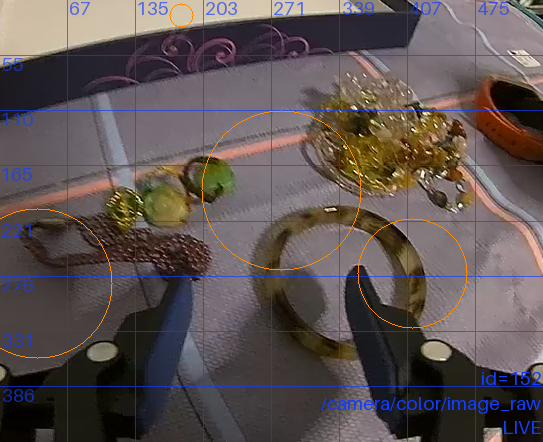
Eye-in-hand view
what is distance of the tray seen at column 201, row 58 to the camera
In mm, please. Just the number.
192

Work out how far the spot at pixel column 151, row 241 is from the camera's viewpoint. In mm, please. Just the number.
139

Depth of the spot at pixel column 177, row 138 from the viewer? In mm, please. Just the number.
172

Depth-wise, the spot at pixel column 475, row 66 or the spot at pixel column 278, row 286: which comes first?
spot at pixel column 278, row 286

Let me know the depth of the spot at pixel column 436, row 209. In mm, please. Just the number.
171

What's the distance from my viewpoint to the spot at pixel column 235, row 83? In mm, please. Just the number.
201

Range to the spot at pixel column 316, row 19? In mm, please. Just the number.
203

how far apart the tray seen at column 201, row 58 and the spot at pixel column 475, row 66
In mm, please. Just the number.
222

